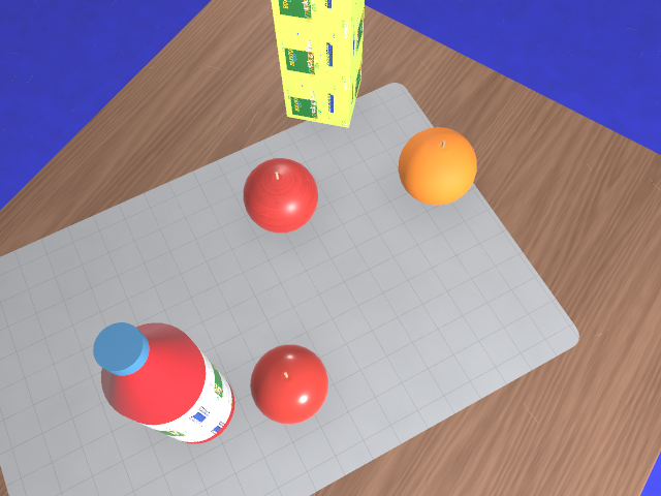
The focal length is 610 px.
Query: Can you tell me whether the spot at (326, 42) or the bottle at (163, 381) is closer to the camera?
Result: the bottle at (163, 381)
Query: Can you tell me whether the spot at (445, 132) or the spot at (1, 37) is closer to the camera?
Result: the spot at (445, 132)
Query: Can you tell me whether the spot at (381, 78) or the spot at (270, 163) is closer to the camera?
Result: the spot at (270, 163)
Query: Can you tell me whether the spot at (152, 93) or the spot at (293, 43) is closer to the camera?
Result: the spot at (293, 43)
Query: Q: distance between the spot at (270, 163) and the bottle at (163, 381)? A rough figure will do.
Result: 27 cm
